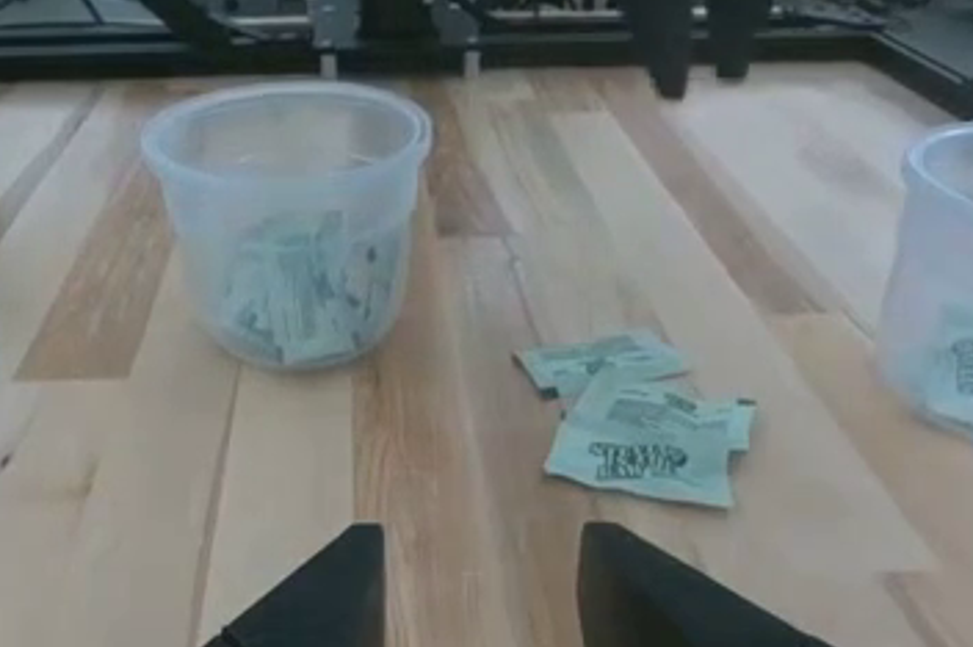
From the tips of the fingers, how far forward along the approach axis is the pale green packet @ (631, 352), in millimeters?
about 252 millimeters
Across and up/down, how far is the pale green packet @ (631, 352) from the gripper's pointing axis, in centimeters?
8.3 centimeters to the right, 5.4 centimeters down
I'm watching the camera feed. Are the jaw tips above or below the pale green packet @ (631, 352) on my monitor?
below
